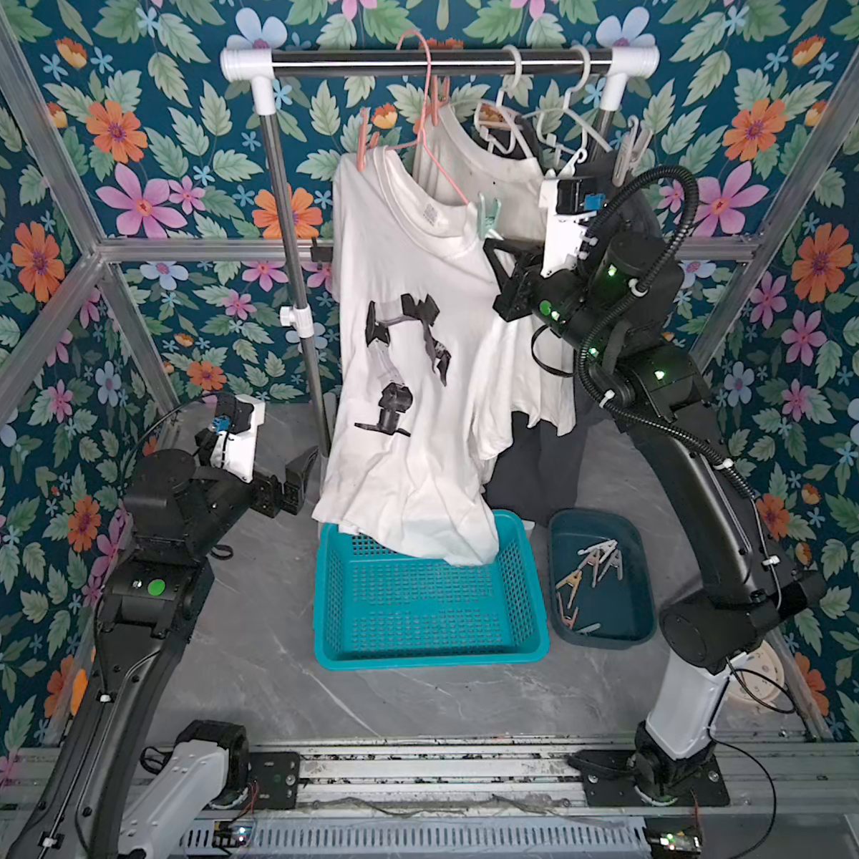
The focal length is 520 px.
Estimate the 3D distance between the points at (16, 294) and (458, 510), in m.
0.765
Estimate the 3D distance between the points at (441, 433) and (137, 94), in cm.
68.0
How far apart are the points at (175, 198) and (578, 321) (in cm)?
72.3
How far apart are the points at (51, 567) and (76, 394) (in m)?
0.301
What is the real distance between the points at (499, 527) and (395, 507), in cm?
18.5
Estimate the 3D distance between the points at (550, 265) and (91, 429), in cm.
85.9
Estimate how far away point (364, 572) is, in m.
0.963
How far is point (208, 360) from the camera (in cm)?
116.3
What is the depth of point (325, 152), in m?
0.833
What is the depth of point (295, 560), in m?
0.979
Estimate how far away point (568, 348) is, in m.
0.549
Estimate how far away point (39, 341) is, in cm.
77.6
